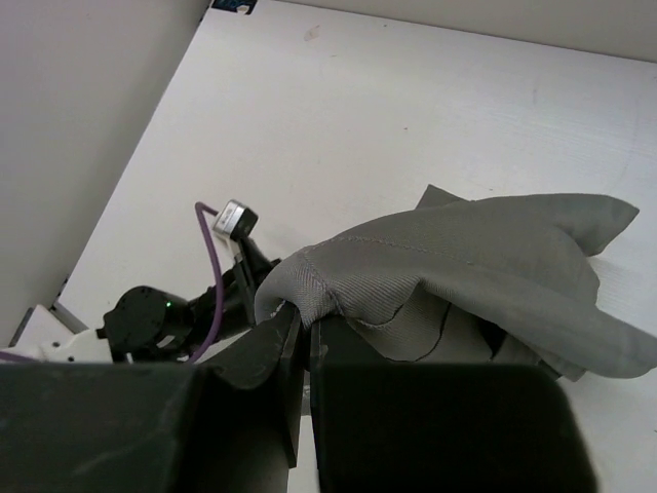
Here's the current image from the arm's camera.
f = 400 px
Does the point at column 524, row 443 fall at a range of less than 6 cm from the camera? Yes.
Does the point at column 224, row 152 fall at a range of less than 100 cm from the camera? Yes.
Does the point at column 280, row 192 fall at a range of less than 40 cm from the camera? No.
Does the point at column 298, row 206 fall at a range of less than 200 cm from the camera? Yes.
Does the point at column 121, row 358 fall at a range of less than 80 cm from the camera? Yes.
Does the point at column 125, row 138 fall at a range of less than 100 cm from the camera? Yes.
